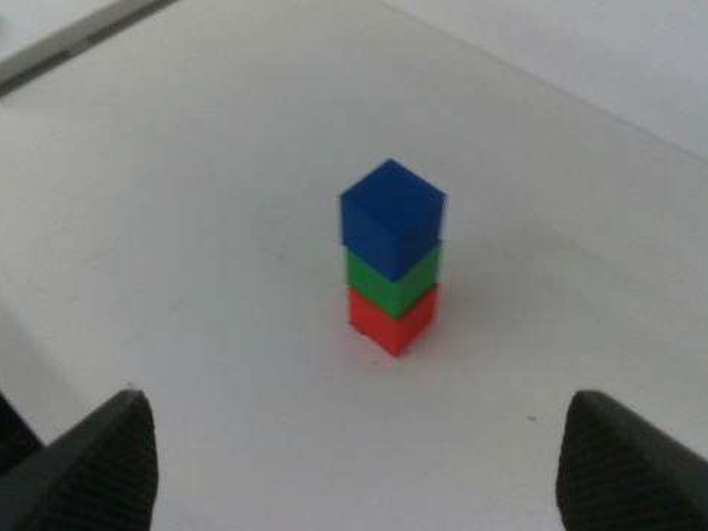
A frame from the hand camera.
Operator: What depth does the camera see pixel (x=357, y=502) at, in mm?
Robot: roughly 462 mm
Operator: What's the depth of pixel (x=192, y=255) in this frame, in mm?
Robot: roughly 584 mm
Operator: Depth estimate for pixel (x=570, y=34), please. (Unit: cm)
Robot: roughly 66.2 cm
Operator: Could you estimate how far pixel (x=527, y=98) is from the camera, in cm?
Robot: roughly 70.2 cm
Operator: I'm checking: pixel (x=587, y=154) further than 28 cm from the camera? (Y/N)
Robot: Y
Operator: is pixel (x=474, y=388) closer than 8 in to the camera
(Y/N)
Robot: N
